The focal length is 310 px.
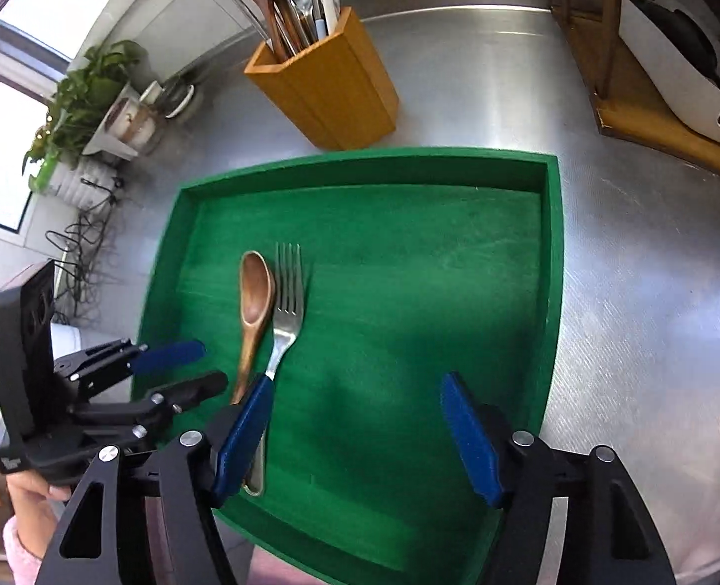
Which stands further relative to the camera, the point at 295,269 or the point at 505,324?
the point at 295,269

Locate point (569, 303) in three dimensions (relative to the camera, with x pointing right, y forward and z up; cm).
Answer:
(12.1, 14.8, -0.5)

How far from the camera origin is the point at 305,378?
191 mm

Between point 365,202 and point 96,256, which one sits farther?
point 96,256

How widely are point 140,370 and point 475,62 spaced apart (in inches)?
14.98

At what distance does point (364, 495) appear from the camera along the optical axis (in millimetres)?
157

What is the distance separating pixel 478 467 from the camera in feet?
0.235

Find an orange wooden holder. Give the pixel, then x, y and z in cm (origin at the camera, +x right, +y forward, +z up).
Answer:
(326, 90), at (-2.2, 17.0, 13.4)

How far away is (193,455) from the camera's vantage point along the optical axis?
2.55 inches

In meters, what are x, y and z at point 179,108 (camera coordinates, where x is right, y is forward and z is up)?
(-0.335, 0.423, 0.350)

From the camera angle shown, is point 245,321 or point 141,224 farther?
point 141,224

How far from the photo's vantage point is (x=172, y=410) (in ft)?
0.465

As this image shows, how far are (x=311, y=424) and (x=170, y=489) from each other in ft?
0.454

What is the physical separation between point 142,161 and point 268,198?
462 mm

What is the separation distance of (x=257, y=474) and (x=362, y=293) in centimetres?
15.2

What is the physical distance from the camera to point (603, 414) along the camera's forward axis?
12.3cm

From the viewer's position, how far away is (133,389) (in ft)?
0.743

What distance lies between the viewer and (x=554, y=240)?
0.121 metres
